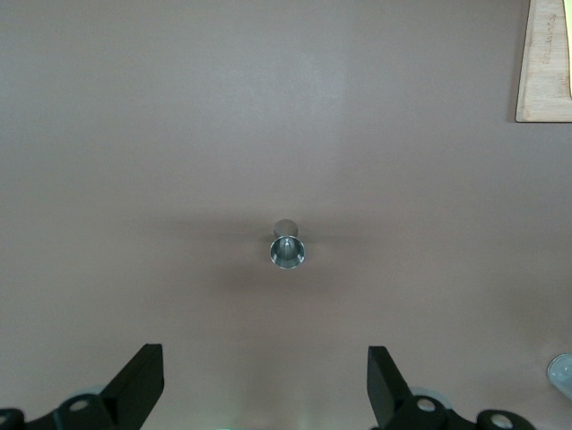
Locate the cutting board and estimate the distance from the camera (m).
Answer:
[545, 62], 0.524 m

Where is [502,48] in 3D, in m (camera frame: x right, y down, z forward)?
(0.336, -0.257, 0.534)

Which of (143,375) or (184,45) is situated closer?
(143,375)

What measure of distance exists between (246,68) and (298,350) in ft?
1.62

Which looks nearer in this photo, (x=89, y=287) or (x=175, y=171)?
(x=175, y=171)

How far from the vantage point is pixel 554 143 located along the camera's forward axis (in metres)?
0.57

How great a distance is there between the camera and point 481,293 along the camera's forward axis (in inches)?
24.68

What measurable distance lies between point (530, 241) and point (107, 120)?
0.74 metres

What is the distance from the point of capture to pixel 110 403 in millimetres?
116

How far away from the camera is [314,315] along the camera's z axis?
625mm

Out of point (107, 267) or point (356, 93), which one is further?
point (107, 267)

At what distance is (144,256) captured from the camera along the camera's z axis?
590mm

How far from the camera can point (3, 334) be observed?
612mm

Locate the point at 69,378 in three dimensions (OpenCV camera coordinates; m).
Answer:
(-0.400, 0.302, 0.636)

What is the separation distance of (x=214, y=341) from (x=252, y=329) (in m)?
0.07

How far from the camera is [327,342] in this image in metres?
0.64

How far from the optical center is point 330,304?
0.62m

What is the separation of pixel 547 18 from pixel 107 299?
83.1 centimetres
